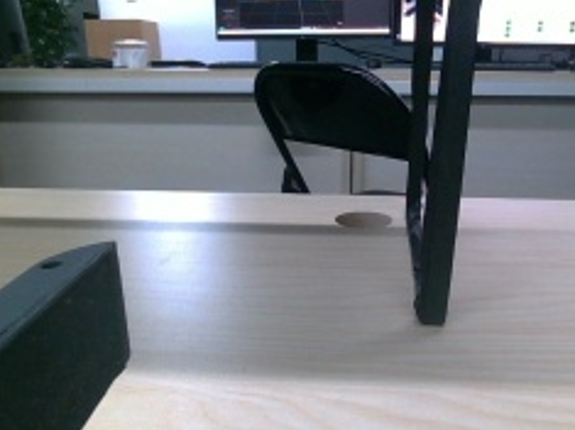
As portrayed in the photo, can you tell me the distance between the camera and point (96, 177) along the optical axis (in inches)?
70.73

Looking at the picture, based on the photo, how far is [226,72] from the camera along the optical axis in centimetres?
165.5

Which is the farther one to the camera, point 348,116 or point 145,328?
point 348,116

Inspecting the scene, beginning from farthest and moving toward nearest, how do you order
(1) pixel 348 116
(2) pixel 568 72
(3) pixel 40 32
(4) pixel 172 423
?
(3) pixel 40 32 > (2) pixel 568 72 > (1) pixel 348 116 > (4) pixel 172 423

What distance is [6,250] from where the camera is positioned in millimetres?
471

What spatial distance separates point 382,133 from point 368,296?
73.3cm

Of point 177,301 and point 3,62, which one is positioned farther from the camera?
point 3,62

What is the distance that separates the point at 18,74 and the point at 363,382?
1.76 m

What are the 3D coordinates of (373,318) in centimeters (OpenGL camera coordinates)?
(5.2, -6.3, -31.7)

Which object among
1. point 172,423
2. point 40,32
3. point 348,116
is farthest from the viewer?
point 40,32

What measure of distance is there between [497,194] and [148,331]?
56.69 inches

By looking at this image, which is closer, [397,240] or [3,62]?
[397,240]

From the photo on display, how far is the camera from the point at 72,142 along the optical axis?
1773 millimetres

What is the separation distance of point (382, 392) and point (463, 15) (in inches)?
6.96

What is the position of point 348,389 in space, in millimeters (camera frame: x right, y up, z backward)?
(30, -84, -253)

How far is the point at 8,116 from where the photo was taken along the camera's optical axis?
5.836 feet

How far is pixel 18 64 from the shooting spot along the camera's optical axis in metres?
2.13

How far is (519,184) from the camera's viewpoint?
60.51 inches

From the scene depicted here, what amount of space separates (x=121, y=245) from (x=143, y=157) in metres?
1.34

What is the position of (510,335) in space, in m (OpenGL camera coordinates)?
(0.126, -0.069, -0.290)

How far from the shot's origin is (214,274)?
396mm

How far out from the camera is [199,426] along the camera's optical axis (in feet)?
0.77

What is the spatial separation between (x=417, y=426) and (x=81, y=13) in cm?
495.0
